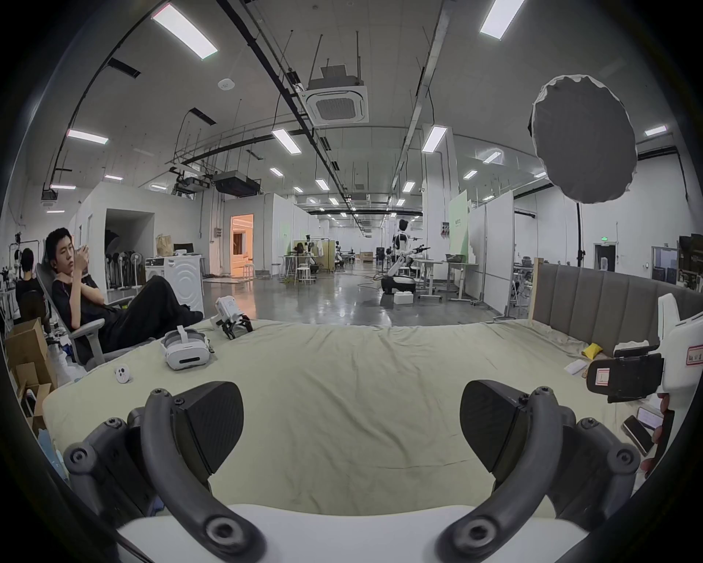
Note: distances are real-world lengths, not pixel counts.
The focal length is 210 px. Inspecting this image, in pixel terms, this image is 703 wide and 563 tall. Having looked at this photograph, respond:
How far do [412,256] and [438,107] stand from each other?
4010 millimetres

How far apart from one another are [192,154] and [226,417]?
27.792 ft

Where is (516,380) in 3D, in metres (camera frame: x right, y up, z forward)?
(0.509, -0.304, 0.463)

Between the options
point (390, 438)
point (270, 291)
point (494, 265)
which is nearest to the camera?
point (390, 438)

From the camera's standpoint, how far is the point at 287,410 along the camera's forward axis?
1.362 feet

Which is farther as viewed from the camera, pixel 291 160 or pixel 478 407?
pixel 291 160

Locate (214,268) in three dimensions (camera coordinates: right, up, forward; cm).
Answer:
(-480.4, 47.5, 621.0)

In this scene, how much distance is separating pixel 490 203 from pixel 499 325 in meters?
2.769

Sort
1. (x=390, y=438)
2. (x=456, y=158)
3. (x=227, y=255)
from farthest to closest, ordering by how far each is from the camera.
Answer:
1. (x=227, y=255)
2. (x=456, y=158)
3. (x=390, y=438)

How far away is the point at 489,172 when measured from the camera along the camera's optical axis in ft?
19.356

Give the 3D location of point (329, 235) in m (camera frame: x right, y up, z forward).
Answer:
(-0.805, 1.649, 7.253)

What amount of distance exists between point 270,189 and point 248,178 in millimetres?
1086

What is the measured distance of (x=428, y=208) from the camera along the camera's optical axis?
553.5 cm

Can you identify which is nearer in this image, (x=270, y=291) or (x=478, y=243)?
(x=478, y=243)

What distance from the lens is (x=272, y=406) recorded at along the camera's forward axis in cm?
42.3

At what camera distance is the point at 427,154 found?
5319 mm

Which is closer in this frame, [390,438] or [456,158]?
[390,438]

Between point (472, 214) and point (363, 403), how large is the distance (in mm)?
4204

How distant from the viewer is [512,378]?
0.476 meters

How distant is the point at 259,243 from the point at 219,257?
5.457 ft

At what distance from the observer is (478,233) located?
329.2 centimetres

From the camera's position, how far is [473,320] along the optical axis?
97.78 inches

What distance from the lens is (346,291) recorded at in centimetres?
461.4
